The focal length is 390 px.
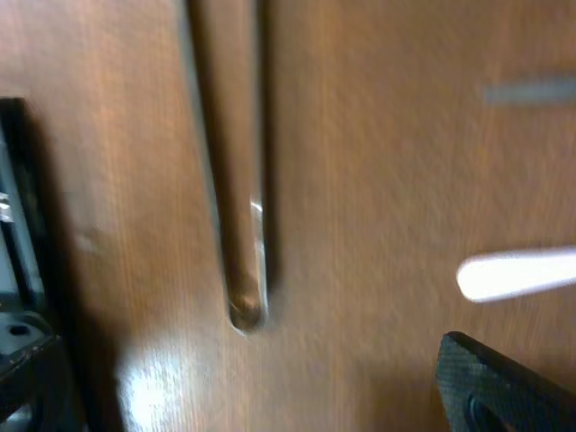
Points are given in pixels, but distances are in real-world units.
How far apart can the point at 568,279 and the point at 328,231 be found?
13.3cm

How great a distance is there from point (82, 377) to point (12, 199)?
120 millimetres

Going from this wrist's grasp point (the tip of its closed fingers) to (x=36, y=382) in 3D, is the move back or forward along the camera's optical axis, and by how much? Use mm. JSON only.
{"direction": "back", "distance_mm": 17}

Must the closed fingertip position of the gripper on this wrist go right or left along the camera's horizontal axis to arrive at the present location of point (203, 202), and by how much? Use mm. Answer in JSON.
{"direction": "left", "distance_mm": 34}

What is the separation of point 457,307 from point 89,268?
20.4 cm

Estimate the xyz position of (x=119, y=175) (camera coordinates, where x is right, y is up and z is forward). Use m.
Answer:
(-0.084, 0.020, 0.188)

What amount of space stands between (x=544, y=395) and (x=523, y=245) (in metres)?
0.167

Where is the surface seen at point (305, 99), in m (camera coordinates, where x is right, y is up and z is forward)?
(0.008, 0.054, 0.182)

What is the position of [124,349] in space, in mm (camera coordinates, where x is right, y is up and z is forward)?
(-97, -79, 222)

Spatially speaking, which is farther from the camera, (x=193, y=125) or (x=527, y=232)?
(x=527, y=232)

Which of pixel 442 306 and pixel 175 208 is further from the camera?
pixel 442 306

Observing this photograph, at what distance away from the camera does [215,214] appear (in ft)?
0.644

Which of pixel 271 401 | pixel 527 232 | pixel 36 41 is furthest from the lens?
pixel 271 401

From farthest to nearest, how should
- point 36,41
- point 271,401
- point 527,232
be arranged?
1. point 271,401
2. point 527,232
3. point 36,41

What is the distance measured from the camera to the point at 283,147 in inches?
7.41

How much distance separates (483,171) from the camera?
0.198 metres

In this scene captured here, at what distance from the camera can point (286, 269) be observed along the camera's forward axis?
0.210 meters

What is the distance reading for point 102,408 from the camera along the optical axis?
0.236 m

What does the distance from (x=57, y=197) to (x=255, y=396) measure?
16.2 cm

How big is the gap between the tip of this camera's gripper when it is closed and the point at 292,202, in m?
0.111

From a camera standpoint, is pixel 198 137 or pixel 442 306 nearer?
pixel 198 137

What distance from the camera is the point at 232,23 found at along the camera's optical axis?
169 mm

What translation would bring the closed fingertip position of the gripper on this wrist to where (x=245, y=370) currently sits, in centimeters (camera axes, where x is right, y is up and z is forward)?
(-1.7, -5.8, 13.6)

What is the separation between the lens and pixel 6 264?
0.180 metres

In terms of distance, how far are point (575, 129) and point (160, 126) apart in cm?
19.6

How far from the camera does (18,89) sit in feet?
0.565

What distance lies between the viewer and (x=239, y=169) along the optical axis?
0.625 ft
